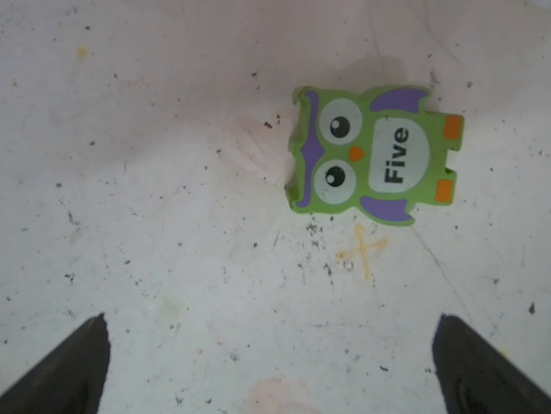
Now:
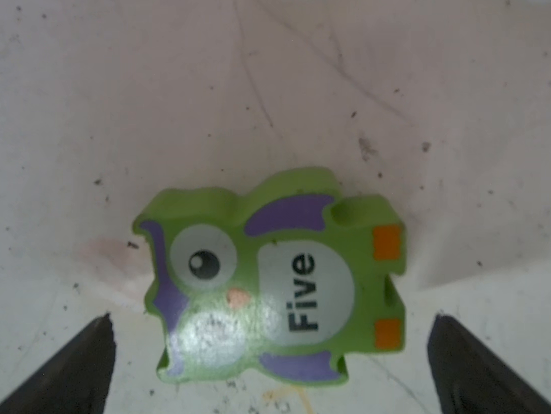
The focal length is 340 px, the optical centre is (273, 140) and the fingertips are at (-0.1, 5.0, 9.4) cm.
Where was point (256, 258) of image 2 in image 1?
[373, 126]
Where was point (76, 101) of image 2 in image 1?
[253, 14]
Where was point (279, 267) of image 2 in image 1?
[386, 135]
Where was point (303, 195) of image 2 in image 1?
[410, 88]
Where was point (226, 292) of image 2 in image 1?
[350, 148]
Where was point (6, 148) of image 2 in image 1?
[194, 38]
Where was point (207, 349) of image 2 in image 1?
[329, 189]
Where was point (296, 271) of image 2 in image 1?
[396, 139]
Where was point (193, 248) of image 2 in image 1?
[335, 114]
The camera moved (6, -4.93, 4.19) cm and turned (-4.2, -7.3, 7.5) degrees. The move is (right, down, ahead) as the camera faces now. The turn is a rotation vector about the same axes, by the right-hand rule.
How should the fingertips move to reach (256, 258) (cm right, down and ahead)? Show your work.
Same point in image 1: (373, 126)
Lens distortion: small
Corrected for the turn = (373, 126) rotated by (4.2, 7.3, -7.5) degrees = (418, 83)
Disparity in y = 83 − 258 = -175 px
Pixels from centre = 83 − 140 = -57 px
Depth = (focal length × move down − pixels from centre × move ahead) / disparity = (340 × (-4.93) − (-57) × 4.19) / (-175) = (-1676.2 − (-238.83)) / (-175) = -1437.37 / (-175) = 8.2 cm
Right of the camera ≈ -0.4 cm
Down from the camera ≈ 2.6 cm
Offset = (right, down, depth) − fingertips = (-0.4, 2.6, 8.2) − (-0.1, 5.0, 9.4) = (-0.3, -2.4, -1.2) cm
Would closing now pinch that exact spot? no
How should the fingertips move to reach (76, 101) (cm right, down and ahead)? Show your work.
Same point in image 1: (253, 14)
Lens distortion: small
Corrected for the turn = (253, 14) rotated by (4.2, 7.3, -7.5) degrees = (278, -14)
Disparity in x = 278 − 76 = 202 px
Pixels from centre = 278 − 273 = 5 px
Depth = (focal length × move right − pixels from centre × move ahead) / disparity = (340 × 6 − 5 × 4.19) / 202 = (2040 − 20.95) / 202 = 2019.05 / 202 = 10.0 cm
Right of the camera = (x − centre x) × depth / focal length = (76 − 273) × 10.0 / 340 = -5.8 cm
Down from the camera = (y − centre y) × depth / focal length = (101 − 140) × 10.0 / 340 = -1.1 cm
Offset = (right, down, depth) − fingertips = (-5.8, -1.1, 10.0) − (-0.1, 5.0, 9.4) = (-5.7, -6.1, 0.6) cm
Would closing now pinch that exact spot? no
